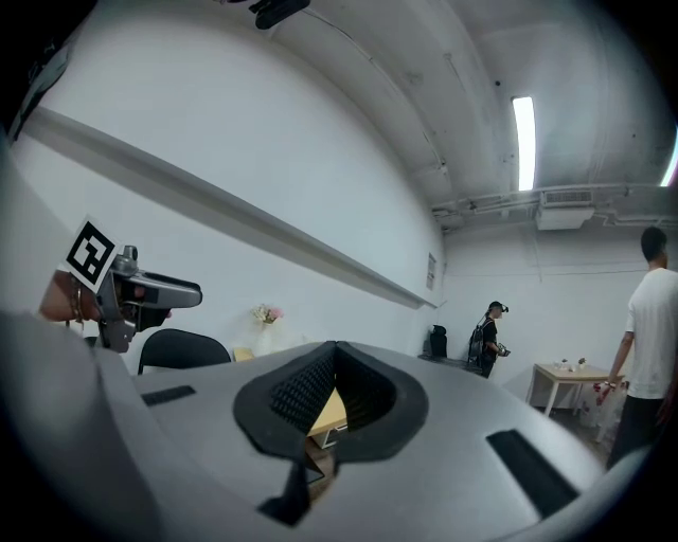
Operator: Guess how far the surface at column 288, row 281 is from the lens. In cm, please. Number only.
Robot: 99
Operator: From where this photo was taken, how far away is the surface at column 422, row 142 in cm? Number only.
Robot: 153
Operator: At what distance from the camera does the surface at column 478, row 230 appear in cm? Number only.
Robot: 253
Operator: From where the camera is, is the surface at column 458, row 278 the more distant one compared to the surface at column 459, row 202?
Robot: Yes.
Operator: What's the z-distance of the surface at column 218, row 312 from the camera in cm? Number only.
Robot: 70
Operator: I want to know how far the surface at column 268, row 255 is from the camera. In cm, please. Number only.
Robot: 90
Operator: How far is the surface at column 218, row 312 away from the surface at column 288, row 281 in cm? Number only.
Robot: 45
